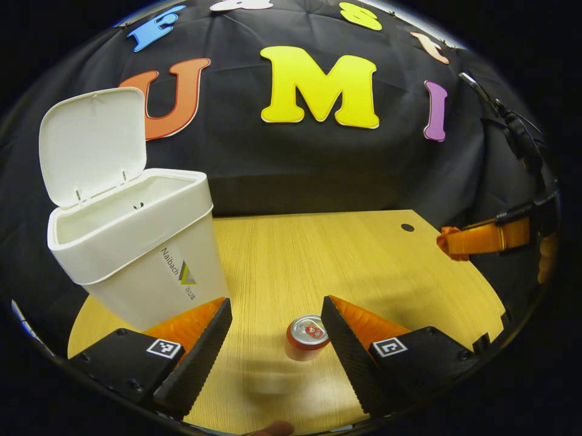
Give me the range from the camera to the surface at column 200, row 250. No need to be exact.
~21 cm.
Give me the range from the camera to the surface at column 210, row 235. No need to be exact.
~22 cm.
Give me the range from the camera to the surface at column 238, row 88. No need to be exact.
~38 cm.
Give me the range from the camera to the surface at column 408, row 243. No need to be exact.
~51 cm.
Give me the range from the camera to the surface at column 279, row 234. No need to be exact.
~55 cm.
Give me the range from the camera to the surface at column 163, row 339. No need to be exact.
~7 cm.
